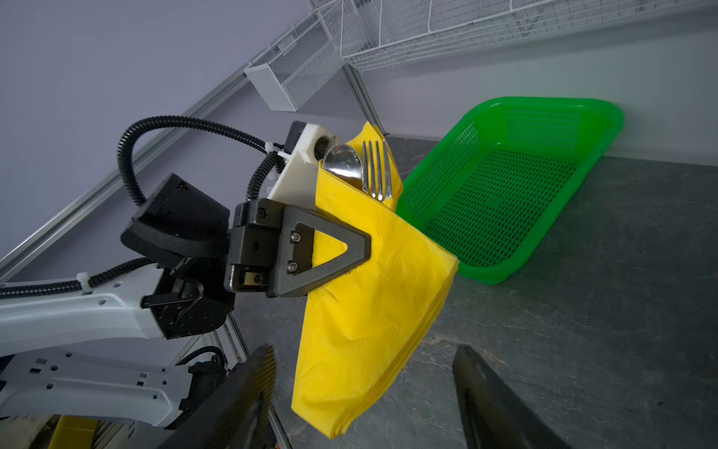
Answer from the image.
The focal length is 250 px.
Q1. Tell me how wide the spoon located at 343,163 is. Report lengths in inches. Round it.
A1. 1 in

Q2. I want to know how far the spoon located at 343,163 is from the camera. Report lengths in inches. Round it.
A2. 7 in

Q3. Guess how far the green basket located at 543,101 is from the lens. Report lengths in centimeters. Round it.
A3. 49 cm

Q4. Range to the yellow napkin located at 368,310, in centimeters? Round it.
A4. 15 cm

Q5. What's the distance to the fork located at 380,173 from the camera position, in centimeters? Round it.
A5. 17 cm

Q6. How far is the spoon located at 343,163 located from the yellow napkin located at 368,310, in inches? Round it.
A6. 4 in

